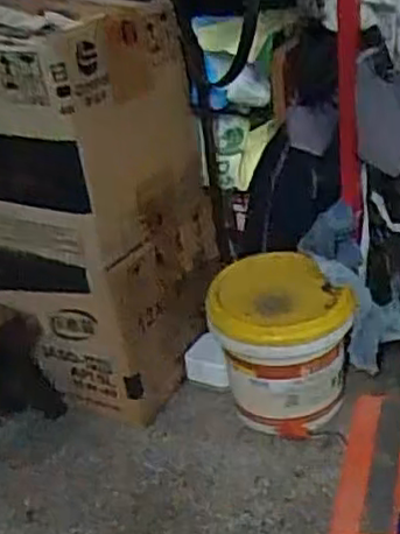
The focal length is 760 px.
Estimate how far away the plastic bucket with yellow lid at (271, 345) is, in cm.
94.8
